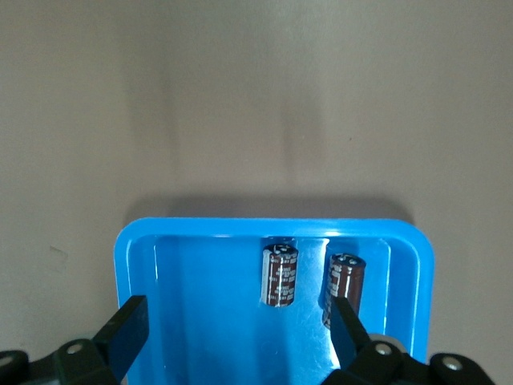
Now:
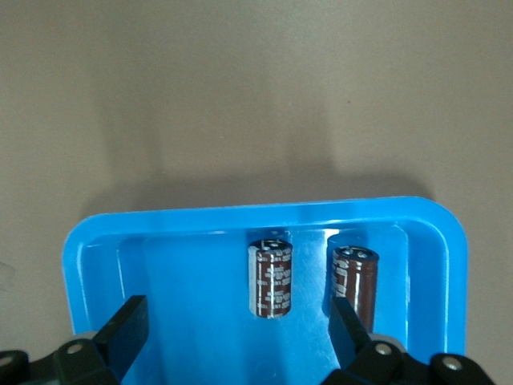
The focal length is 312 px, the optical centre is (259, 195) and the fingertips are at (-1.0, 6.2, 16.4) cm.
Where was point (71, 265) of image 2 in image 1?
[121, 257]
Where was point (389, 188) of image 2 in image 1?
[378, 210]
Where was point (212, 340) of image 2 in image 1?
[228, 322]
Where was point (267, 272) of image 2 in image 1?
[277, 271]
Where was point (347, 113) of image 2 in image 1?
[348, 148]
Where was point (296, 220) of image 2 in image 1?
[303, 232]
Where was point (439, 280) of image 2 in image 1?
[411, 286]
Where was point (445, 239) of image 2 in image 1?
[418, 254]
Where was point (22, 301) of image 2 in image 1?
[73, 282]
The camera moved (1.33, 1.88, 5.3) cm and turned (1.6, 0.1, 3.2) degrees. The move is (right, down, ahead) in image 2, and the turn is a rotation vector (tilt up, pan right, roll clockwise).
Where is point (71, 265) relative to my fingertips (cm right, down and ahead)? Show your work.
Match in image 1: (121, 257)
Lens distortion: small
With the camera's turn undone = (121, 257) rotated by (-1.6, -0.1, -3.2) degrees = (123, 274)
Parallax in x = 123 − 71 = 52 px
Pixels from centre = 123 − 259 = -136 px
Depth = (focal length × move right − pixels from centre × move ahead) / parallax = (312 × 1.33 − (-136) × 5.3) / 52 = (414.96 − (-720.8)) / 52 = 1135.76 / 52 = 21.8 cm
Right of the camera = (x − centre x) × depth / focal length = (71 − 259) × 21.8 / 312 = -13.1 cm
Down from the camera = (y − centre y) × depth / focal length = (265 − 195) × 21.8 / 312 = 4.9 cm
From the fingertips = (right, down, depth) − fingertips = (-13.1, 4.9, 21.8) − (-1.0, 6.2, 16.4) = (-12.1, -1.3, 5.4) cm
Is that point where the fingertips would close? no
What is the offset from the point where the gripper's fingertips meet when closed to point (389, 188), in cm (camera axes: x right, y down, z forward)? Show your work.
Match in image 1: (378, 210)
Lens distortion: small
With the camera's turn undone = (378, 210) rotated by (-1.6, -0.1, -3.2) degrees = (378, 212)
Parallax in y = 212 − 188 = 24 px
Pixels from centre = 212 − 195 = 17 px
Depth = (focal length × move down − pixels from centre × move ahead) / parallax = (312 × 1.88 − 17 × 5.3) / 24 = (586.56 − 90.1) / 24 = 496.46 / 24 = 20.7 cm
Right of the camera = (x − centre x) × depth / focal length = (389 − 259) × 20.7 / 312 = 8.6 cm
Down from the camera = (y − centre y) × depth / focal length = (188 − 195) × 20.7 / 312 = -0.5 cm
From the fingertips = (right, down, depth) − fingertips = (8.6, -0.5, 20.7) − (-1.0, 6.2, 16.4) = (9.6, -6.7, 4.3) cm
Is that point where the fingertips would close? no
